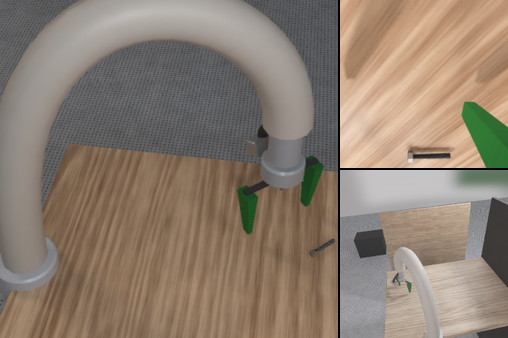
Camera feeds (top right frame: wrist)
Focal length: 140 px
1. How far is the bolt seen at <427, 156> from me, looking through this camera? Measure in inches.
About 5.4 inches
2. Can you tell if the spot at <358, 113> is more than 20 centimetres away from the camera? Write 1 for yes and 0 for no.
0
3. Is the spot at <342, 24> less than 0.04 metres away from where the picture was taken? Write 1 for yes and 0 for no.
0
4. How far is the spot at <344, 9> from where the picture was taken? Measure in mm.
About 85 millimetres
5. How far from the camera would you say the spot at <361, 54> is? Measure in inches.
About 3.8 inches
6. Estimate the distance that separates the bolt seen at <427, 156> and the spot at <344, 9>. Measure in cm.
About 14.3 centimetres
